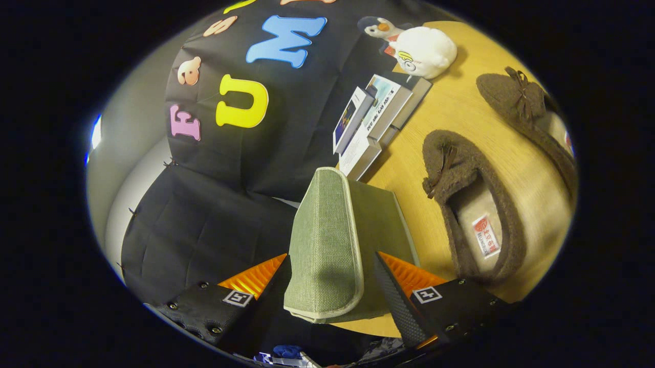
The distance from the camera to the grey-green fabric storage box seen at (383, 221) is 260 mm.
Between the wooden table seen at (460, 117) and point (221, 129), the one that comes first in depth is the wooden table seen at (460, 117).
The grey-green fabric storage box seen at (383, 221) and the wooden table seen at (460, 117) sit about 247 mm from each other.
From where the picture was taken, point (226, 288) is about 65 mm away.
Point (226, 288) and point (289, 144) sit about 872 mm from each other.
In camera coordinates, point (441, 231) has a depth of 205 mm.
